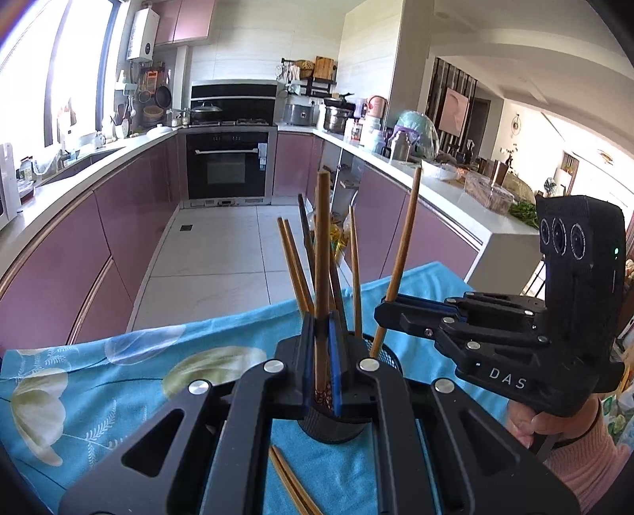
1. Of the two, the spot at (239,288) and the cloth seen at (131,380), which one is farther back?
The spot at (239,288).
2. Distance of the spot at (220,103) from the lens?
1.96m.
3. Report the depth value at the spot at (391,99).
1.40m.
4. i need the depth for the spot at (499,399)
0.24m.
